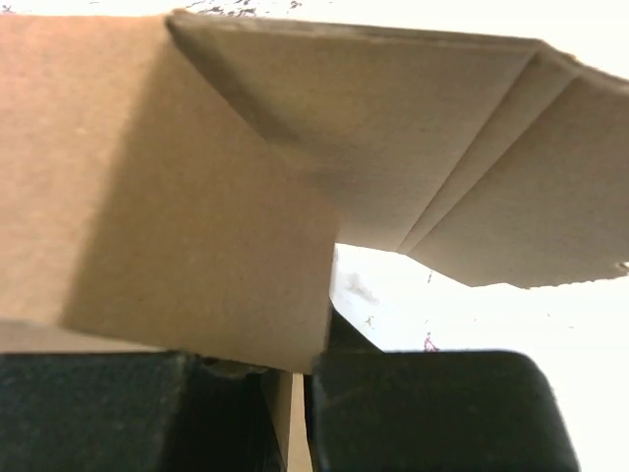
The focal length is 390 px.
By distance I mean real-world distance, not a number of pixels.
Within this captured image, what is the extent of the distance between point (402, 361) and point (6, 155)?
0.159ft

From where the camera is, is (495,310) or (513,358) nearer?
(513,358)

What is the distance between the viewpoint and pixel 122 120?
4.5 cm

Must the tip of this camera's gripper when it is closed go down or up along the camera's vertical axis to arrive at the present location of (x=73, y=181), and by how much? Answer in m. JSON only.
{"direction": "up", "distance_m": 0.026}

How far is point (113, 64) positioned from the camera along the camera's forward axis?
46mm

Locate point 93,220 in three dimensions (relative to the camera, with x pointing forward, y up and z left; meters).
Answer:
(0.042, 0.002, 0.024)

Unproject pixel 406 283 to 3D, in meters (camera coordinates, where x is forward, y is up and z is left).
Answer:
(0.163, -0.019, -0.038)

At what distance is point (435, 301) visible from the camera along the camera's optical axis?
0.534 feet

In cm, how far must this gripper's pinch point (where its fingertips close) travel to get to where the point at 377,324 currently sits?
4.2

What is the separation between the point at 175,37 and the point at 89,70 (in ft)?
0.036

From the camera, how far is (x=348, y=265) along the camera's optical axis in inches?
6.51

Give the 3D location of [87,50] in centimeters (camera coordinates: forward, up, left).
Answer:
(4.7, 2.3, 2.8)

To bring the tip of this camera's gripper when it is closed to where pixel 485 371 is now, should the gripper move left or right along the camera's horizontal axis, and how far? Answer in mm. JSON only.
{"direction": "right", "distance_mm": 21}

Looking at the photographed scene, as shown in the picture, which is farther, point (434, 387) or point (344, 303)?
point (344, 303)

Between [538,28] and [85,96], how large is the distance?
16.0 centimetres

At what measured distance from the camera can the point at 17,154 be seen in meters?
0.043

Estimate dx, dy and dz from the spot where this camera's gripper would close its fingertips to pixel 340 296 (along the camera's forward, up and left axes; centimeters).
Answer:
(1.8, -0.6, -1.6)

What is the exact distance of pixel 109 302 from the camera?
0.042 meters

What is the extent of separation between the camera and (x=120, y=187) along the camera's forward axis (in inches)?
1.73

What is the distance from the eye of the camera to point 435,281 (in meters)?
0.162

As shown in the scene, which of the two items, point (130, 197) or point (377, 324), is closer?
point (130, 197)

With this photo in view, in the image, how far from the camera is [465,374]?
0.033m

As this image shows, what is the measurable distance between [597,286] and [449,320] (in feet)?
0.194

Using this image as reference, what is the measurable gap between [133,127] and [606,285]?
178 mm

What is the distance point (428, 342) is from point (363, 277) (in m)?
0.040
